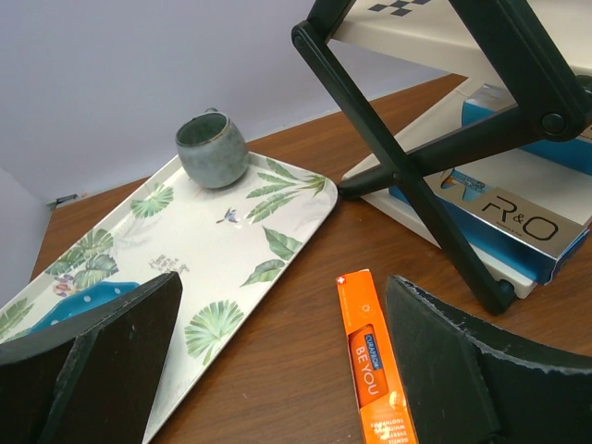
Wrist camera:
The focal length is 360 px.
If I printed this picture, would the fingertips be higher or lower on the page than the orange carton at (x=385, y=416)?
In the picture, the fingertips appear higher than the orange carton at (x=385, y=416).

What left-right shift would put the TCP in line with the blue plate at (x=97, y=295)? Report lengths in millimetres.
239 millimetres left or so.

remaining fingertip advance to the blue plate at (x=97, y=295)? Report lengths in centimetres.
Still 14.6 centimetres.

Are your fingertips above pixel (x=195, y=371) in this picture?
Yes.

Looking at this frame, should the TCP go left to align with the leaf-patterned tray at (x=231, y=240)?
Yes.

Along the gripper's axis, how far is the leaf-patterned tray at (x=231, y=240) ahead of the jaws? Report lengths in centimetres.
21.8 centimetres from the fingertips.

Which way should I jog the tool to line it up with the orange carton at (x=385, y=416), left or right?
Right!

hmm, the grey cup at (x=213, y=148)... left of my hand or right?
I'm going with left.

